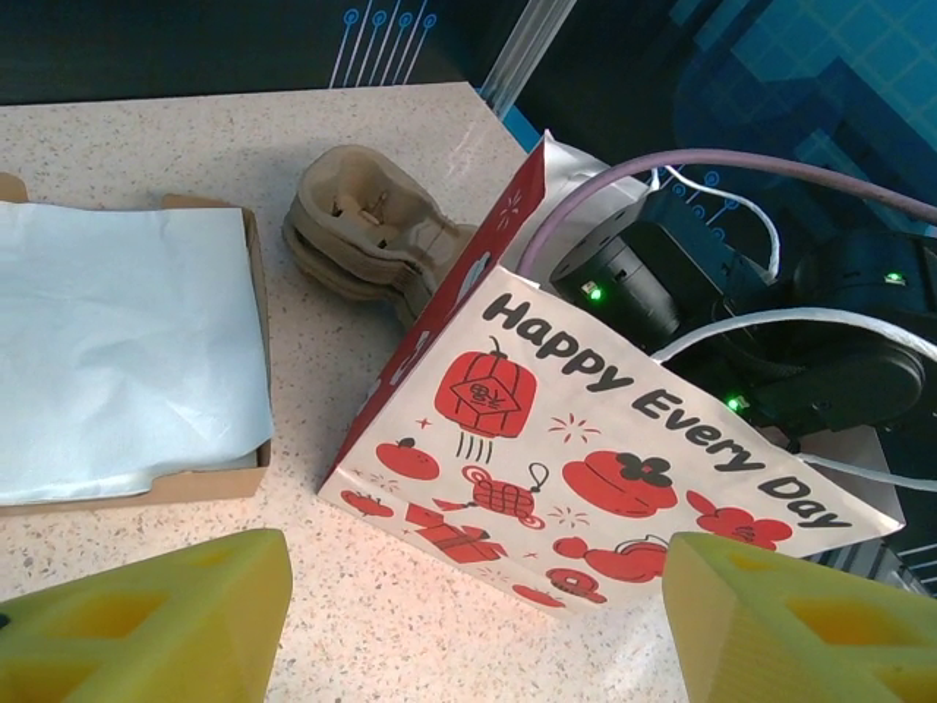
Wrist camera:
Q1. in the photo, which way should the gripper shift sideways to get out of the way of the shallow cardboard box @ (186, 486)?
[A] left
[B] right
A1. [B] right

Q2. Relative position in the image: is the shallow cardboard box @ (186, 486) right or left of the bag @ (521, 445)?
[A] left
[B] right
A2. [A] left

